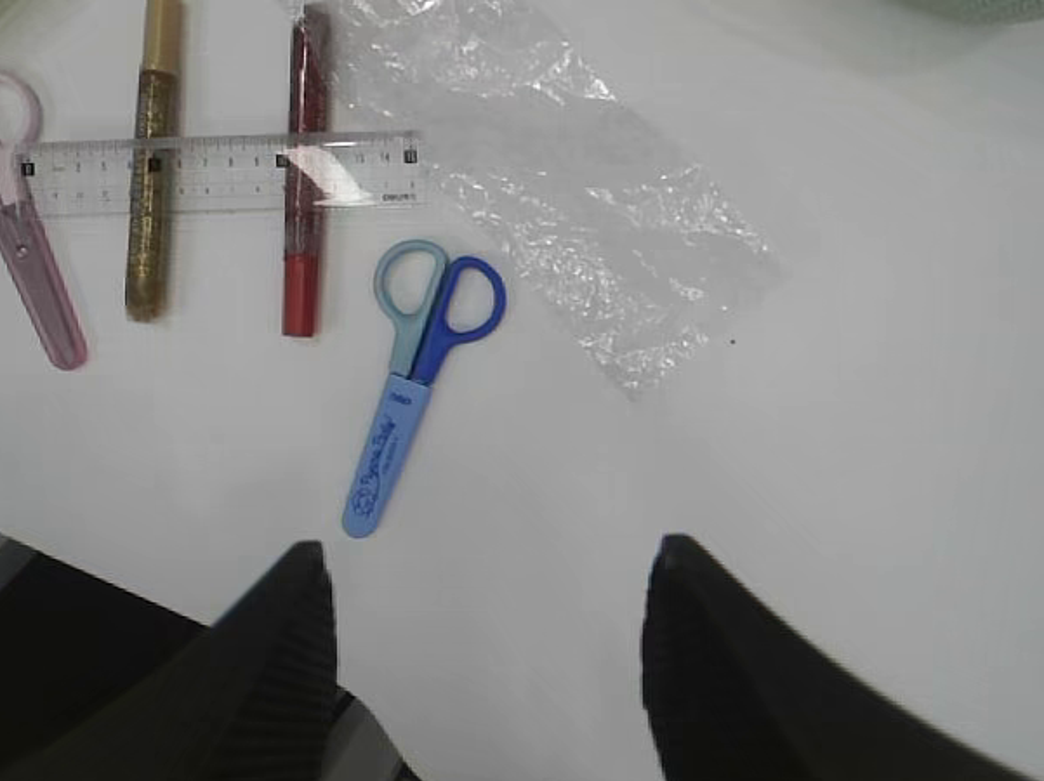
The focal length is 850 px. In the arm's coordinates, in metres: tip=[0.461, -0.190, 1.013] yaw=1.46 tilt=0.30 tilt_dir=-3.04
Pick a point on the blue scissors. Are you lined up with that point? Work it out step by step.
Blue scissors: at (428, 347)
Spot straight below the gripper: (508, 373)
Error right in the image ~ -0.032 m
Error up in the image ~ 0.011 m
Image right, in the arm's axes = (cos(yaw), sin(yaw)) = (cos(1.46), sin(1.46)) = (0.111, 0.994)
Image up, in the arm's axes = (-sin(yaw), cos(yaw)) = (-0.994, 0.111)
Move = error right * image right + error up * image up = -0.032 * (0.111, 0.994) + 0.011 * (-0.994, 0.111) = (-0.014, -0.031) m
New position = tip + move = (0.461, -0.190) + (-0.014, -0.031) = (0.447, -0.221) m
Distance to move = sqrt((-0.014)**2 + (-0.031)**2) = 0.034 m
Lined up (within 0.02 m)? 0.034 >= 0.02, so no
